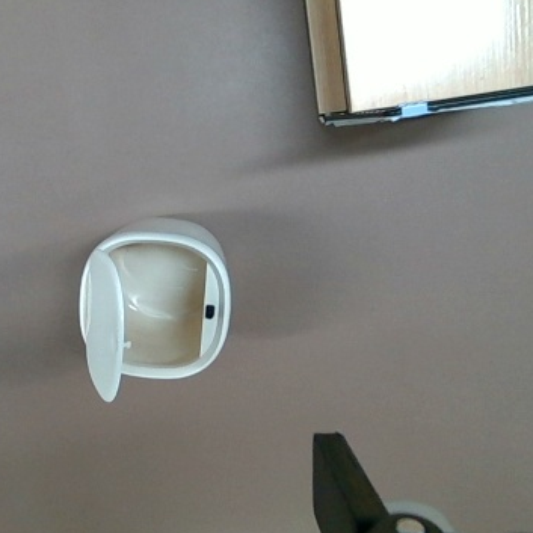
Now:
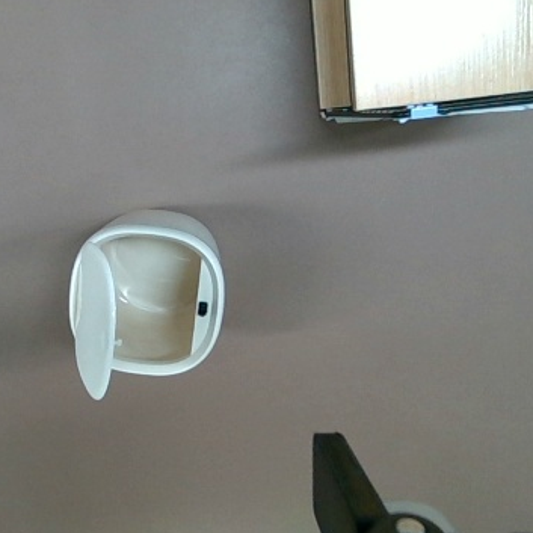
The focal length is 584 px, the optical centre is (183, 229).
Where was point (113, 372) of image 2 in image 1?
[123, 376]
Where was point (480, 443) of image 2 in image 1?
[493, 439]
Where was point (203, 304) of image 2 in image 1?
[210, 307]
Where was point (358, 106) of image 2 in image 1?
[353, 108]
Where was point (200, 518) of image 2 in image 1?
[215, 523]
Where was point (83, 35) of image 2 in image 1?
[86, 51]
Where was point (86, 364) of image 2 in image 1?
[97, 370]
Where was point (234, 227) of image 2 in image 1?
[239, 232]
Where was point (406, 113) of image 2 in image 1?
[398, 112]
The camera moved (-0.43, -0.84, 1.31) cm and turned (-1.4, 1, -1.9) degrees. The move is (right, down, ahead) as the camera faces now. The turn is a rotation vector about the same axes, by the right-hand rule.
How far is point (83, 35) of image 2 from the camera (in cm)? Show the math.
Match in image 1: (86, 51)
Lens distortion: small
Without the rotation = (86, 51) rotated by (1.4, -1, 1.9) degrees = (81, 31)
Parallax in y = 31 - 35 = -4 px, too small to triangulate
Estimated depth ≈ 58.6 cm
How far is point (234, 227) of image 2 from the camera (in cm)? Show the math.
Match in image 1: (239, 232)
Lens distortion: small
Without the rotation = (239, 232) rotated by (1.4, -1, 1.9) degrees = (229, 219)
Parallax in y = 219 - 227 = -8 px, too small to triangulate
Estimated depth ≈ 61.6 cm
